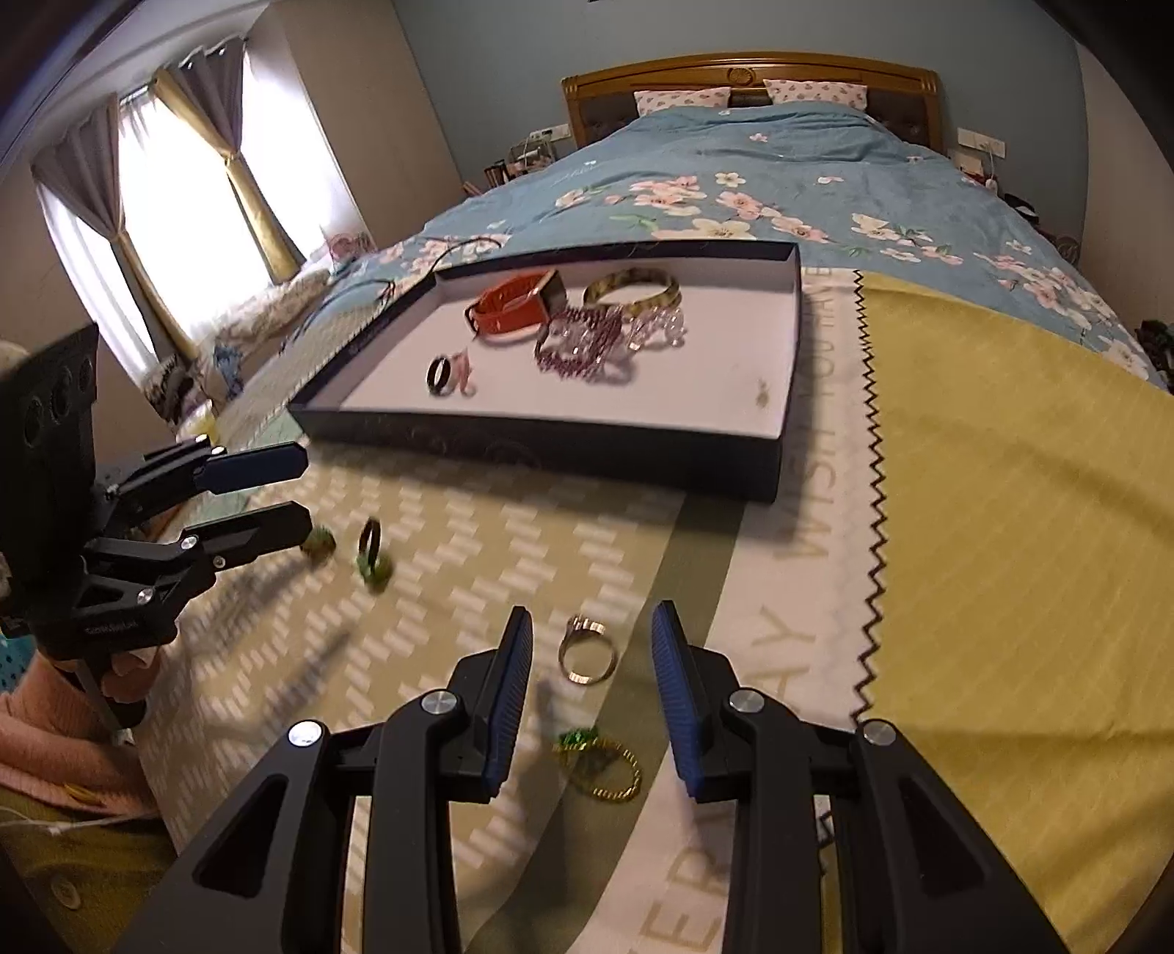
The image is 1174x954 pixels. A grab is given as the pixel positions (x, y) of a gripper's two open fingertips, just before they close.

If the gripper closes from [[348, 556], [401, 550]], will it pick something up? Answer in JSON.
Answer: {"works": true}

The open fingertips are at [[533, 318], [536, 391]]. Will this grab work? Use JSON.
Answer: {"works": false, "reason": "slips"}

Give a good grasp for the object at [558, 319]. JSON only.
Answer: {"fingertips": [[564, 348], [647, 325]]}

